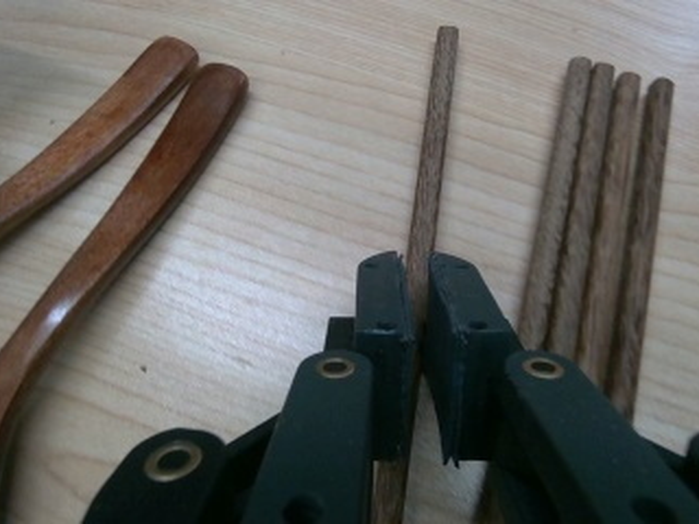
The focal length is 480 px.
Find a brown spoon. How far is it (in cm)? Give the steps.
Pixel: (156, 77)
Opposite edges: (29, 162), (58, 195)
Size in the image = √((58 - 29)² + (195 - 162)²) = 44 px
Physical size ≈ 1.2 cm
Distance = focal length × physical size / size in the image = 480 × 1.2 / 44 = 13.1 cm
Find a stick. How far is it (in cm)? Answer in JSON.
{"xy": [422, 230], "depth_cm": 11.7}
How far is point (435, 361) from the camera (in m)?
0.09
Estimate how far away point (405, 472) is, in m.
0.09
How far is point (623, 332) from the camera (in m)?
0.11
